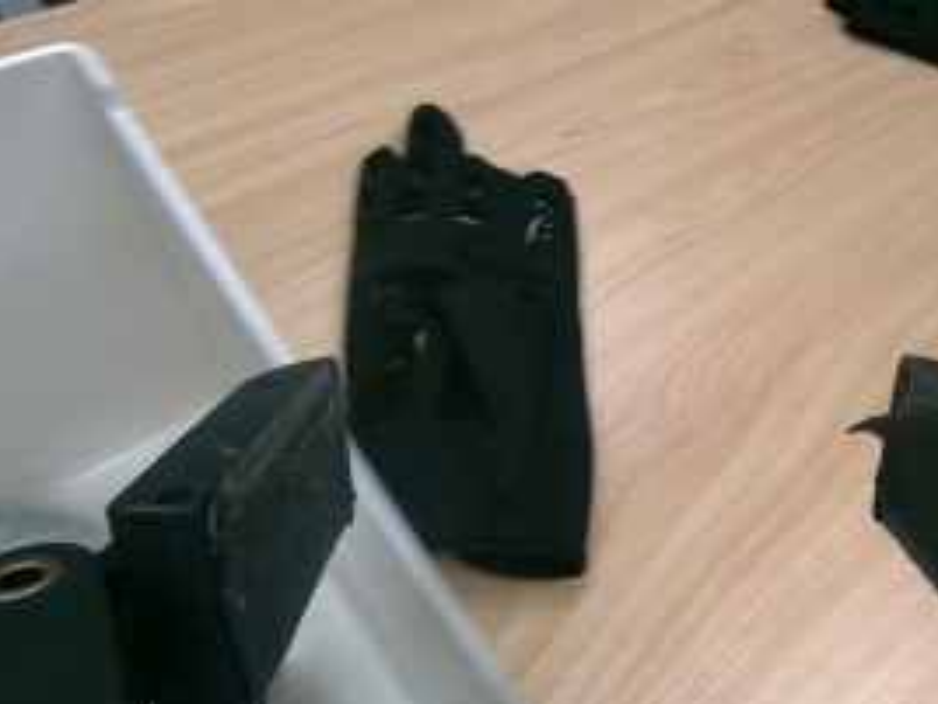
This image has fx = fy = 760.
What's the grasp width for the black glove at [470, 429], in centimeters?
Just about 9.0 cm.
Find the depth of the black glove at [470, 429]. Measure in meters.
Looks like 0.278 m.
